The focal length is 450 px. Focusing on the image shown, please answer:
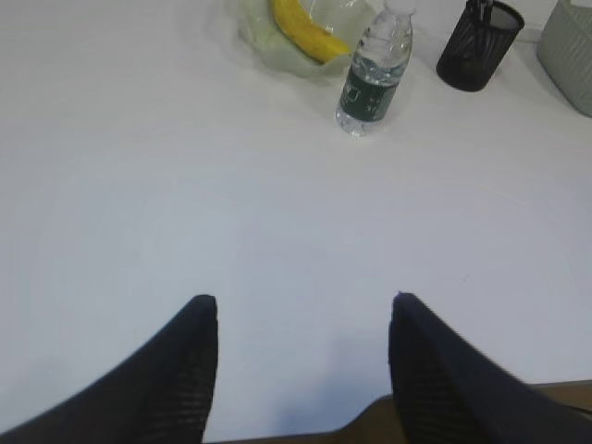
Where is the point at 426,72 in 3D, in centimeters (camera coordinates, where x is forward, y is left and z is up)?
(66.9, -19.1, 19.7)

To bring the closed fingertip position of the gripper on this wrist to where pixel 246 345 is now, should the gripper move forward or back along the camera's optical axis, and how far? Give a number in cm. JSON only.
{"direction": "forward", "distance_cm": 26.9}

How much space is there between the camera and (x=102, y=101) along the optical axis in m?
0.53

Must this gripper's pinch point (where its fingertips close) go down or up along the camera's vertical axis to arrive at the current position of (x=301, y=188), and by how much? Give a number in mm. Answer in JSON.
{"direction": "up", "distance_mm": 52}

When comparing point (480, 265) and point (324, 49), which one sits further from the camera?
point (324, 49)

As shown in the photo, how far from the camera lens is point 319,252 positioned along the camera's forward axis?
17.96 inches

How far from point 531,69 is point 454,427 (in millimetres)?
769

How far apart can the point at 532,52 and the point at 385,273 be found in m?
0.53

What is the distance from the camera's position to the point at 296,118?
0.57m

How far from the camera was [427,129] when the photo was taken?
0.59 m

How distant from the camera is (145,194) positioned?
0.46 meters

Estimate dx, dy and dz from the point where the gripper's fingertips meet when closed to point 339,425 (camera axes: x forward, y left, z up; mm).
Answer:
(244, -33, -142)

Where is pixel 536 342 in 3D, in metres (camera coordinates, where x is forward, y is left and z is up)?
(0.439, -0.229, -0.130)

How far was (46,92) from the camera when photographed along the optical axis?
52.0cm

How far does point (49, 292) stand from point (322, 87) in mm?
403

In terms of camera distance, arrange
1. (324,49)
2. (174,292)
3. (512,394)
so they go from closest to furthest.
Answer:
(512,394), (174,292), (324,49)

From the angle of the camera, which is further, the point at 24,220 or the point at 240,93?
the point at 240,93

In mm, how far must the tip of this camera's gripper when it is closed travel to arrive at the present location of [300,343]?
291

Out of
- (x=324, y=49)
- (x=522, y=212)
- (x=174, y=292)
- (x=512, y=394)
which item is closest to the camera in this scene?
(x=512, y=394)

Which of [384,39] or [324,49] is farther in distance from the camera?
[324,49]

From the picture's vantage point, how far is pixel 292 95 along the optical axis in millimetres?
589

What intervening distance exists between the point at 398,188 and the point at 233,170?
18.9 centimetres

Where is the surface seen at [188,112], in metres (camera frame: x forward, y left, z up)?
(0.541, 0.128, 0.112)

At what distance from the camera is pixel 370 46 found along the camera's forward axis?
1.581 feet

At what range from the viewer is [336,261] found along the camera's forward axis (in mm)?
454

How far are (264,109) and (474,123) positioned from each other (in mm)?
287

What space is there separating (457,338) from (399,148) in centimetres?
49.1
